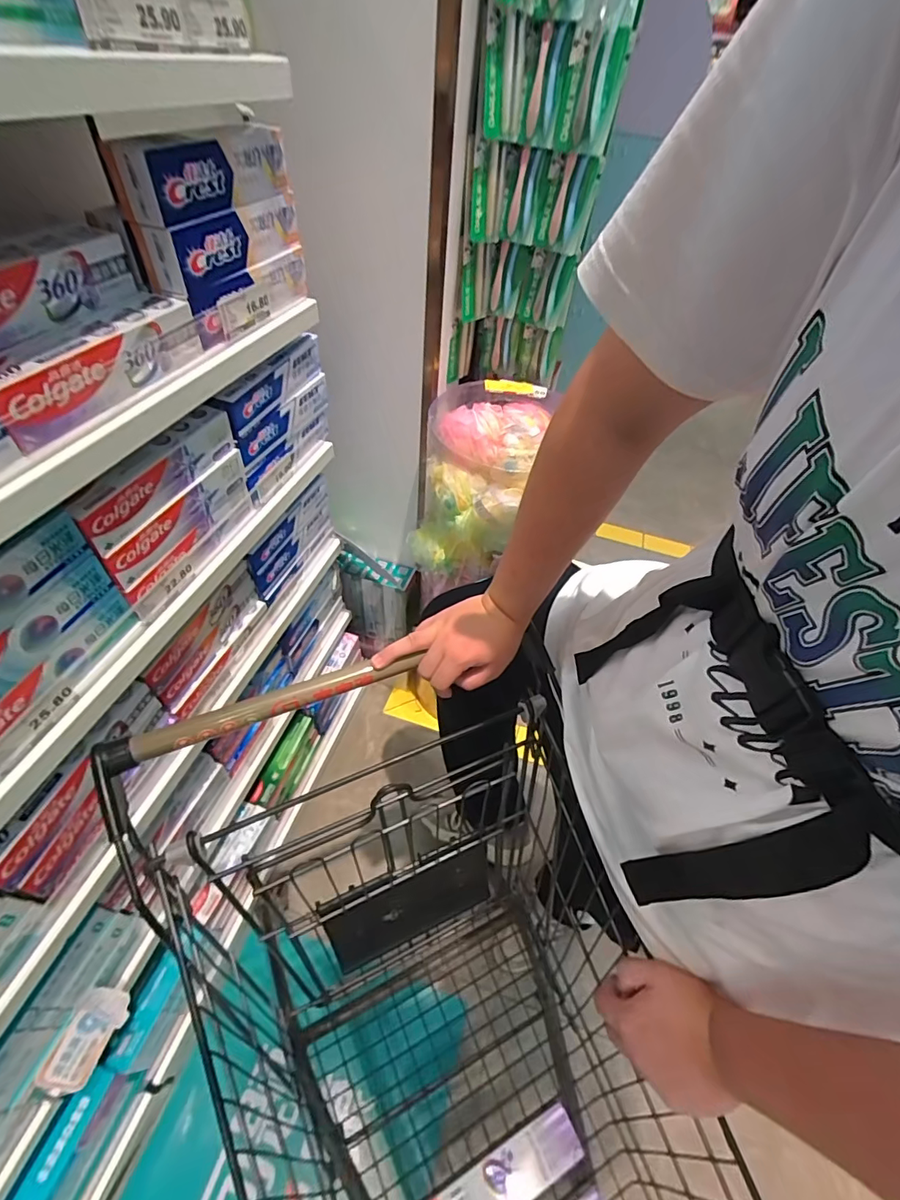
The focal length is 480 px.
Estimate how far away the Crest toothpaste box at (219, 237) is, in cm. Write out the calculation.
Opposite edges: (142, 259), (297, 222)
Real size ≈ 18.3 cm
Size in pixels = √((297 − 142)² + (259 − 222)²) = 159 px
Depth = focal length × real size ÷ size in pixels = 480 × 18.3 ÷ 159 = 55.2 cm
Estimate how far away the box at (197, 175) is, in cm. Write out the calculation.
Opposite edges: (120, 187), (286, 165)
Real size ≈ 17.8 cm
Size in pixels = √((286 − 120)² + (187 − 165)²) = 167 px
Depth = focal length × real size ÷ size in pixels = 480 × 17.8 ÷ 167 = 51.2 cm
